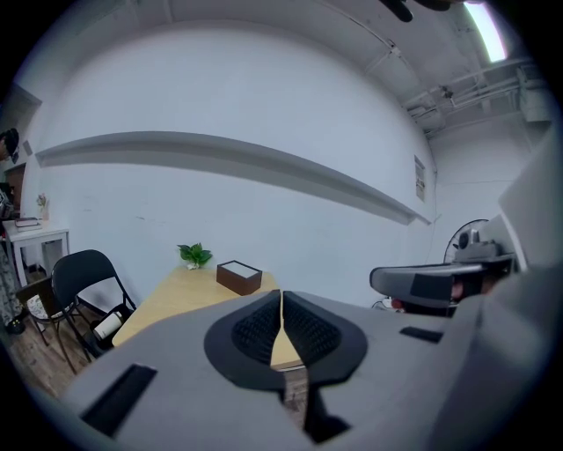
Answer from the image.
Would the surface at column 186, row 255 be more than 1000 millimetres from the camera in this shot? no
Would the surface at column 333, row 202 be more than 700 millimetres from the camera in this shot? yes
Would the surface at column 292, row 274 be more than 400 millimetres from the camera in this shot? yes
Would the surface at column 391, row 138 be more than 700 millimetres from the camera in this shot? yes
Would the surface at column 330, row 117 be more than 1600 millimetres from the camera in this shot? no
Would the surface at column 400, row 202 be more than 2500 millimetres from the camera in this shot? no
